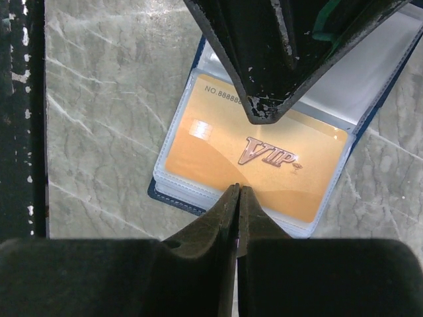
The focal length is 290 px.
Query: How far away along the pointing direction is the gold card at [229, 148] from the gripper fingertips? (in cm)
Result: 1.8 cm
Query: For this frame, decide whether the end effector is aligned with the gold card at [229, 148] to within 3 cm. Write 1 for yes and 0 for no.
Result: 1
